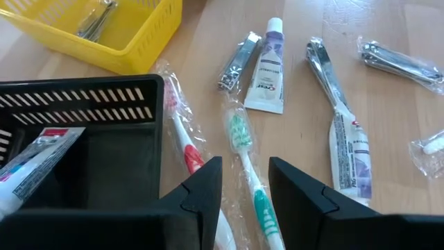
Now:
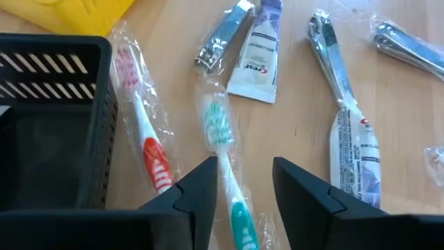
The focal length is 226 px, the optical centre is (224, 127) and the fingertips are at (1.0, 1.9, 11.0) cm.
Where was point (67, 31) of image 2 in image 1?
[128, 72]
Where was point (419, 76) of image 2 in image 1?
[404, 84]
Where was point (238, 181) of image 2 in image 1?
[257, 173]
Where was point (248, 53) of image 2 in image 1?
[258, 75]
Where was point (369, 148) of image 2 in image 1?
[360, 143]
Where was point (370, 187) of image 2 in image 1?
[361, 172]
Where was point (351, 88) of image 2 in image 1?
[344, 97]
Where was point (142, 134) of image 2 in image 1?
[182, 142]
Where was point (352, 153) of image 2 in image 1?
[347, 148]
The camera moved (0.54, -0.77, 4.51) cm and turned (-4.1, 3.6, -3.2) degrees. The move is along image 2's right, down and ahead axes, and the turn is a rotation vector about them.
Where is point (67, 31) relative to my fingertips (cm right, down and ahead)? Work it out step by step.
Match in image 1: (128, 72)
Lens distortion: small
Corrected for the turn = (128, 72) rotated by (4.1, -3.6, 3.2) degrees = (112, 47)
Disparity in x = 112 - 67 = 45 px
Pixels from centre = 112 - 224 = -112 px
Depth = (focal length · move right - pixels from centre · move ahead) / disparity = (226 · 0.54 - (-112) · 4.51) / 45 = (122.04 - (-505.12)) / 45 = 627.16 / 45 = 13.9 cm
Right of the camera ≈ -9.8 cm
Down from the camera ≈ -6.0 cm
From the fingertips = (right, down, depth) - fingertips = (-9.8, -6.0, 13.9) - (1.0, 1.9, 11.0) = (-10.8, -7.9, 2.9) cm
Between the fingers? no
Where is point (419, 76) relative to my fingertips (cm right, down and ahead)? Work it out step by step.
Match in image 1: (404, 84)
Lens distortion: small
Corrected for the turn = (404, 84) rotated by (4.1, -3.6, 3.2) degrees = (387, 79)
Disparity in x = 387 - 419 = -32 px
Pixels from centre = 387 - 224 = 163 px
Depth = (focal length · move right - pixels from centre · move ahead) / disparity = (226 · 0.54 - 163 · 4.51) / (-32) = (122.04 - 735.13) / (-32) = -613.09 / (-32) = 19.2 cm
Right of the camera ≈ 16.9 cm
Down from the camera ≈ -4.4 cm
From the fingertips = (right, down, depth) - fingertips = (16.9, -4.4, 19.2) - (1.0, 1.9, 11.0) = (15.9, -6.3, 8.2) cm
Between the fingers? no
